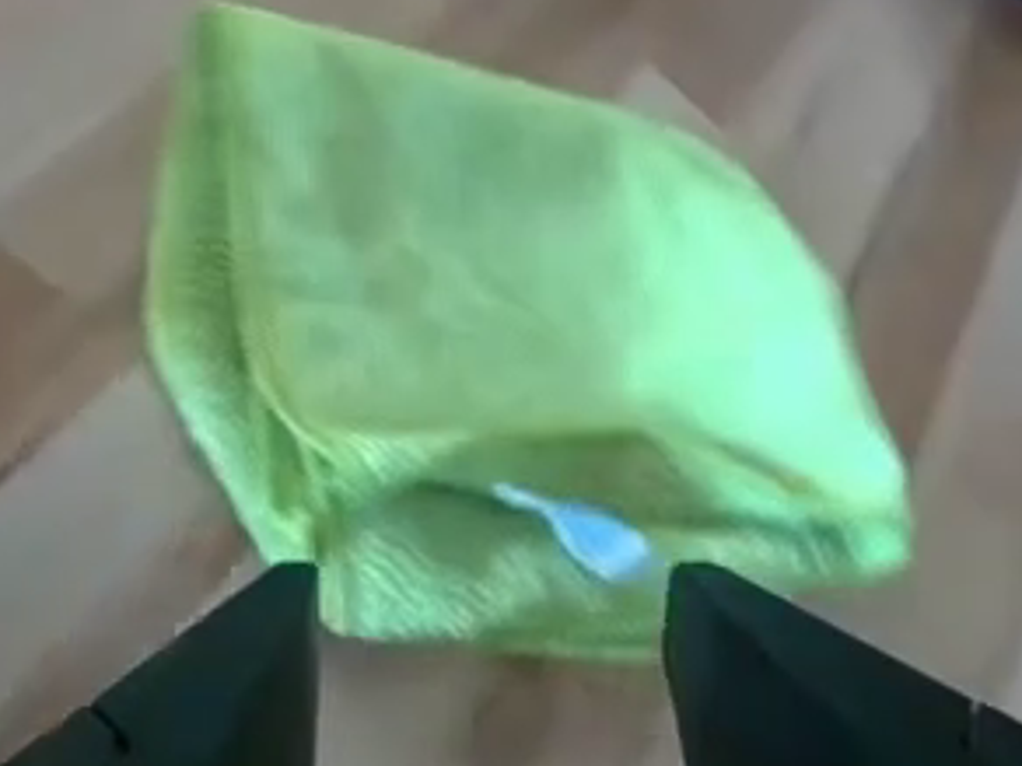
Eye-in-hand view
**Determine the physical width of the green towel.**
approximately 0.191 m

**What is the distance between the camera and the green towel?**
approximately 0.270 m

